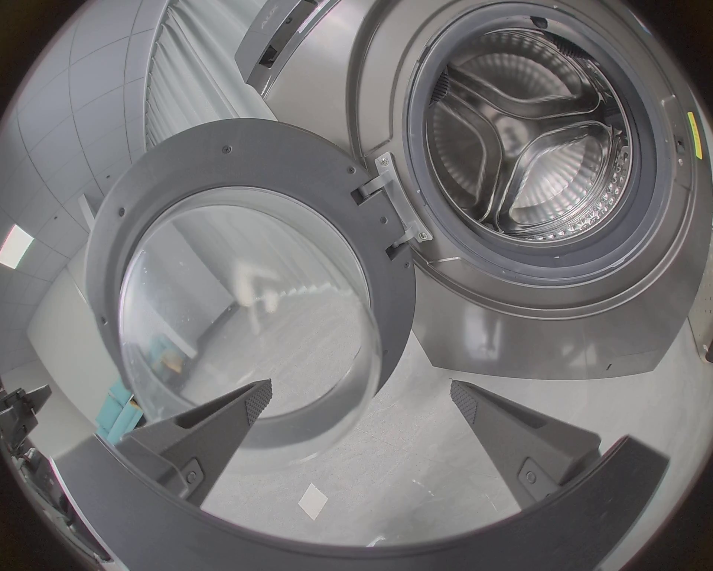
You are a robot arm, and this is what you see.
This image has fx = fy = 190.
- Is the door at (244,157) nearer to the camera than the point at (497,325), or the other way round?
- the door at (244,157)
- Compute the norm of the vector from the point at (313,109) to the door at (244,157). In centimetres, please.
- 12.3 centimetres
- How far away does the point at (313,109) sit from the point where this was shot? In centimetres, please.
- 19.6 centimetres
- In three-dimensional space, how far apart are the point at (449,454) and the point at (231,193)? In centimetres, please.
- 59.2 centimetres
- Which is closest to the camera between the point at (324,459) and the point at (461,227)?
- the point at (461,227)
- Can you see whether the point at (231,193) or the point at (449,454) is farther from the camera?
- the point at (449,454)
